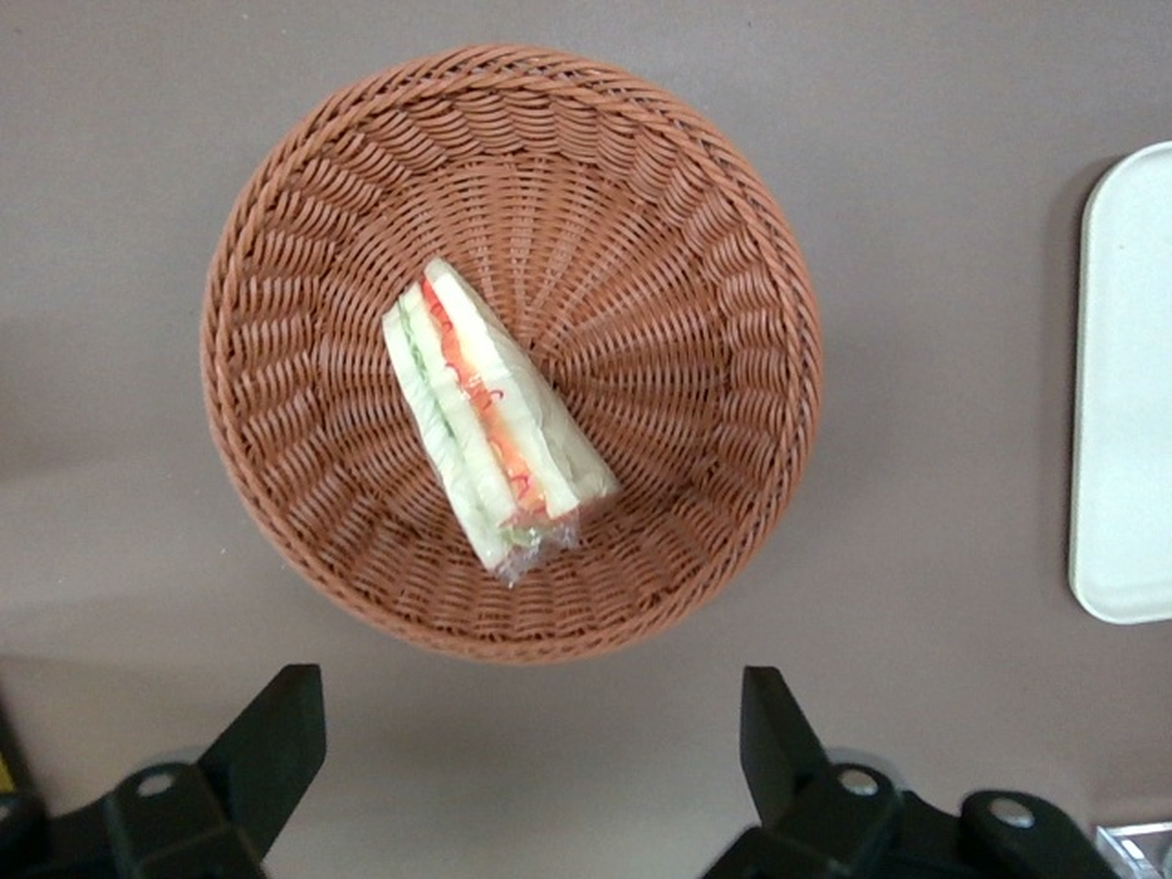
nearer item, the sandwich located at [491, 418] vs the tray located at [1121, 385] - The sandwich
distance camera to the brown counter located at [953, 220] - 36cm
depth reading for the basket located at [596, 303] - 36cm
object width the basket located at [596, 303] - 29cm
